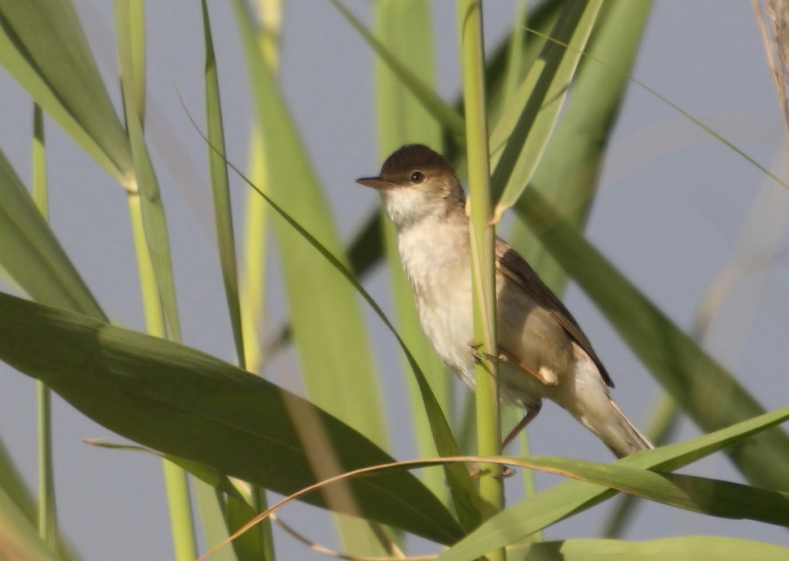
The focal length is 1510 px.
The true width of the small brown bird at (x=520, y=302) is 4.0 cm.
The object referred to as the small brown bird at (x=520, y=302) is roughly 11.8 cm long.
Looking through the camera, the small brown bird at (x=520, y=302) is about 47.5 cm away.
